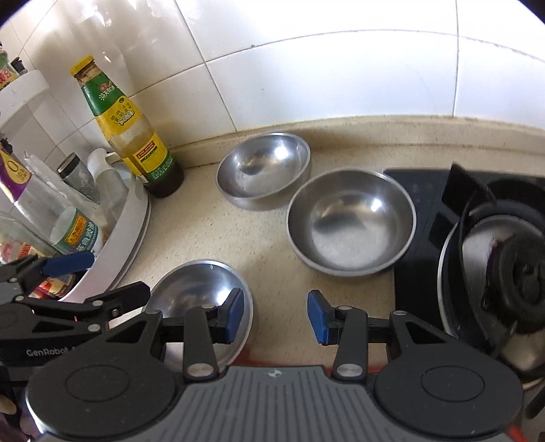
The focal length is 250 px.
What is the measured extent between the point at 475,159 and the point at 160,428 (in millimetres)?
417

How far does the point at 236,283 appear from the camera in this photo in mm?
203

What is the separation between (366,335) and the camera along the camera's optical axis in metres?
0.07

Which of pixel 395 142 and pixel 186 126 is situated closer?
pixel 395 142

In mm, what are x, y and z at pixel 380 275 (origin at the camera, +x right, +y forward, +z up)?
(103, 230, -40)

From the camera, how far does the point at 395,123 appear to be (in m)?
0.29

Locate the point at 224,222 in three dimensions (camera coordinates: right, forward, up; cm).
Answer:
(-6.6, 32.8, 1.7)

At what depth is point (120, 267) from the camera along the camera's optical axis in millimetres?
314

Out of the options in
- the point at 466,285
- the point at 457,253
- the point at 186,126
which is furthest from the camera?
the point at 186,126

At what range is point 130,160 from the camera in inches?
12.77

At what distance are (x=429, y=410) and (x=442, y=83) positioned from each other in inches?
14.13

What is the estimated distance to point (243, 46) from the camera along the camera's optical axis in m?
0.25

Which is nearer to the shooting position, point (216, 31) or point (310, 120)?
point (216, 31)

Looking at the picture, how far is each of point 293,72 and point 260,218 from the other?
19.4 centimetres

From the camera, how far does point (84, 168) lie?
397mm

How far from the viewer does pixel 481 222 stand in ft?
0.68

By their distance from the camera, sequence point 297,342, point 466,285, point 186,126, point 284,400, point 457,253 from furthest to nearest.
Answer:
1. point 186,126
2. point 297,342
3. point 457,253
4. point 466,285
5. point 284,400

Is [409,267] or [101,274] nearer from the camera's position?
[409,267]

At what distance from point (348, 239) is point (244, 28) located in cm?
27.3

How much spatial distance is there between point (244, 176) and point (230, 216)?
56 mm

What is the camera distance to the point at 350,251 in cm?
22.7

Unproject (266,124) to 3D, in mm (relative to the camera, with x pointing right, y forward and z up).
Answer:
(-11, 350, 164)

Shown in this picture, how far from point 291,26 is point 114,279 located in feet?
1.33
